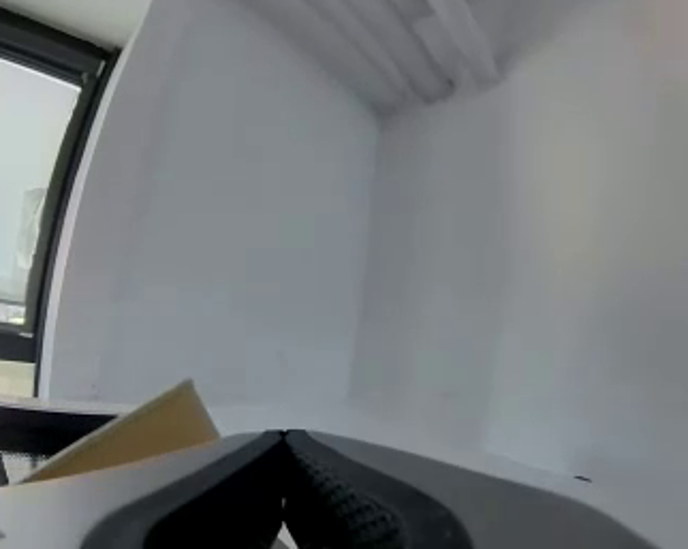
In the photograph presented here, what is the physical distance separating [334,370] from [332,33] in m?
1.212

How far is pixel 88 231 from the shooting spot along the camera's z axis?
496 millimetres

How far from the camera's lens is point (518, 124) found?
102.9 cm

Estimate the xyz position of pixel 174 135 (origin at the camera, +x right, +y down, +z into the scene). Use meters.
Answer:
(-0.407, -0.349, 0.691)

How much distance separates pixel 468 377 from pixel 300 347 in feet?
1.812

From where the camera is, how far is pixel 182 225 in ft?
2.360

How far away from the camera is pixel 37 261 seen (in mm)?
573

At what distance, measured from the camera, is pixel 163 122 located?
2.180 feet

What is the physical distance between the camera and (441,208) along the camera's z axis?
1169mm

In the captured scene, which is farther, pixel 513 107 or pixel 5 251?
pixel 513 107

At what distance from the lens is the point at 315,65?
1.095 metres

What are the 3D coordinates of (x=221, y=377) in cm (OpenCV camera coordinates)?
(-32.5, 27.8, 80.2)

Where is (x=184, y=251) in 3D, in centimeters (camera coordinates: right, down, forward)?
(-38.5, -6.0, 72.4)

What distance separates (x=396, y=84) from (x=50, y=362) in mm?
1451

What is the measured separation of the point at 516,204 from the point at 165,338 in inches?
43.17

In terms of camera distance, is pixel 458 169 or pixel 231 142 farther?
pixel 458 169

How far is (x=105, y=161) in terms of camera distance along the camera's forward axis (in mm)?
519

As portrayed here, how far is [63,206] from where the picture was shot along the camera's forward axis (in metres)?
0.615

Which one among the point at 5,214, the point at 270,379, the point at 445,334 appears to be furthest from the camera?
the point at 445,334

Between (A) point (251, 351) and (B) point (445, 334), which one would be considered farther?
(B) point (445, 334)

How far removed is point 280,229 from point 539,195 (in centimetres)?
81.6

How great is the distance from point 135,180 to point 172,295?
281 mm

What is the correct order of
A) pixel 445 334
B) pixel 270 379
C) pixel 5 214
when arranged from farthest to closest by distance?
pixel 445 334 → pixel 270 379 → pixel 5 214
